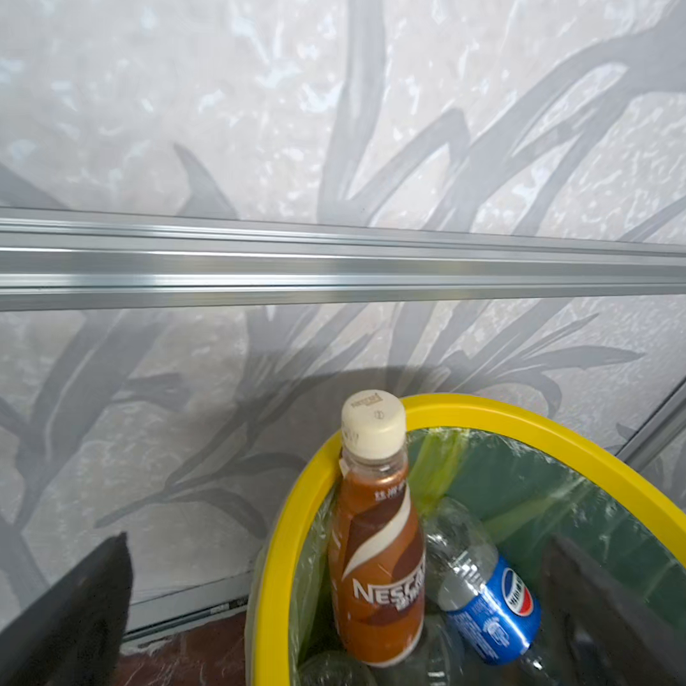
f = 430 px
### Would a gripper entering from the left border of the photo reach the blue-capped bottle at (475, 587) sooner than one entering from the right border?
no

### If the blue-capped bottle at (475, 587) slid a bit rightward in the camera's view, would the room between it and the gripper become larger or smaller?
larger

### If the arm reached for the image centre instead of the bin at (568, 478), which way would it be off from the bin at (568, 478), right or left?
left

